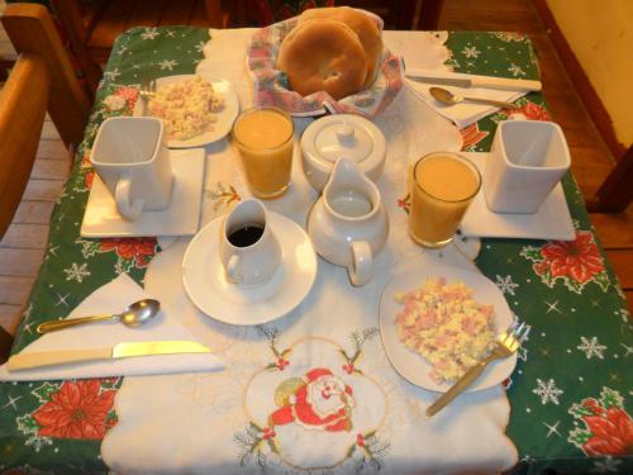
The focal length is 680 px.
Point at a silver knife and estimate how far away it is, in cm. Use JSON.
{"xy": [103, 354], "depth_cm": 68.7}
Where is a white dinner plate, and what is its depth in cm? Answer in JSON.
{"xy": [417, 360], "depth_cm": 68.5}
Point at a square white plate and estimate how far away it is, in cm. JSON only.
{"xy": [152, 221], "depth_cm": 78.6}
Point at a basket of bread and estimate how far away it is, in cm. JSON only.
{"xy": [324, 63], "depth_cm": 87.1}
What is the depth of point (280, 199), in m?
0.82
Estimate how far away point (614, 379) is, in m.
0.69
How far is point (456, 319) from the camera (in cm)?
69.4
